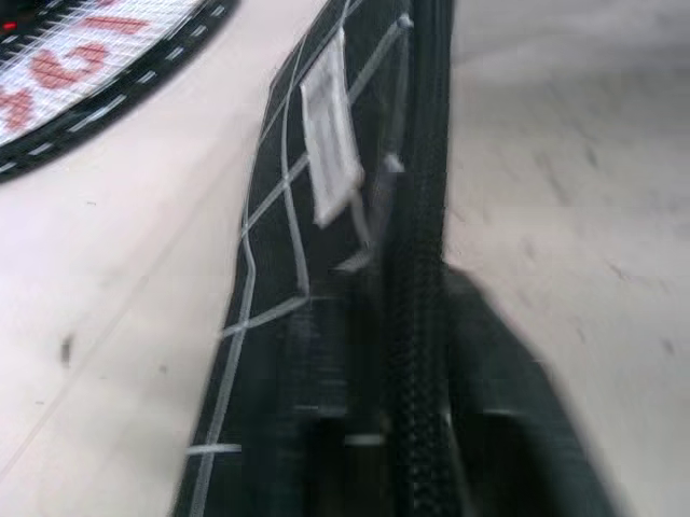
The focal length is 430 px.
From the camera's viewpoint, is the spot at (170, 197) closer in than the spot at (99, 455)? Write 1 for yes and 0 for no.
0

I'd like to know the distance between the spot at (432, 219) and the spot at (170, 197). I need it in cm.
Roughly 18.2 centimetres.

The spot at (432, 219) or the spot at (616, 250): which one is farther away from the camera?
The spot at (616, 250).

